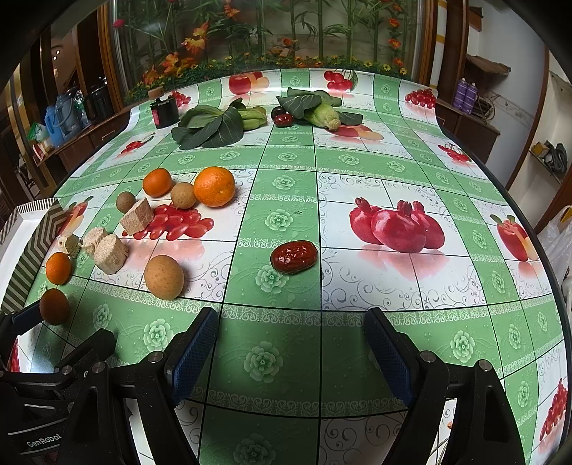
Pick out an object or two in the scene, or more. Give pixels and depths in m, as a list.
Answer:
- table [286,357]: 0.107 m

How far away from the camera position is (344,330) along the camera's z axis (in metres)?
0.115

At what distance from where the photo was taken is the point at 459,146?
290mm

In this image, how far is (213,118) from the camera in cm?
25.6

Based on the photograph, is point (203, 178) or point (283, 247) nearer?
point (283, 247)

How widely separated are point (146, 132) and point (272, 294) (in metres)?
0.462

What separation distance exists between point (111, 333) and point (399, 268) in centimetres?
20.0

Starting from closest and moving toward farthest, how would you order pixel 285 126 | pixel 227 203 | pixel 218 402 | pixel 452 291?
1. pixel 218 402
2. pixel 452 291
3. pixel 227 203
4. pixel 285 126

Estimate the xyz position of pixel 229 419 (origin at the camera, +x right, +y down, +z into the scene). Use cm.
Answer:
(-2.9, 8.2, 8.5)

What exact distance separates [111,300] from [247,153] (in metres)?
0.204

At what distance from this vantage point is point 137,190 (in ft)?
0.667

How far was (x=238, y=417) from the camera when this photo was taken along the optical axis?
0.086 m

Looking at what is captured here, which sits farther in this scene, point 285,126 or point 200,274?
point 285,126

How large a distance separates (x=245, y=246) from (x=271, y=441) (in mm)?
122

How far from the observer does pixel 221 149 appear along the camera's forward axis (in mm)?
244

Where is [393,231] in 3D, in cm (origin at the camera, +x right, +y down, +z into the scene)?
(8.3, -1.9, 15.9)

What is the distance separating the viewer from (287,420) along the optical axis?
0.085 meters

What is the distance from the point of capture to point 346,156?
22.8 cm
